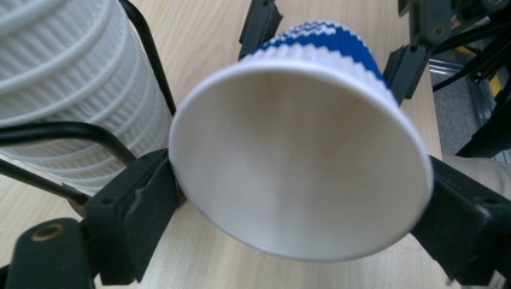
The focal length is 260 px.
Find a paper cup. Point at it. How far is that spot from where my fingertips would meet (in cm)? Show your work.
Where the fingertips would meet: pixel (278, 162), depth ~ 11.4 cm
Paper cup: pixel (300, 160), depth ~ 11.8 cm
Ahead = object depth - fingertip depth = 11.8 - 11.4 = 0.4 cm
Right of the fingertips ~ 1.1 cm
Down from the fingertips ~ 0.0 cm
Distance = sqrt(ahead**2 + right**2 + down**2) = sqrt(0.4**2 + 1.1**2 + 0.0**2) = 1.2 cm
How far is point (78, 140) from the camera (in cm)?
10.8
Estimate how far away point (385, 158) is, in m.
0.08
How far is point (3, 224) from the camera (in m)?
0.20
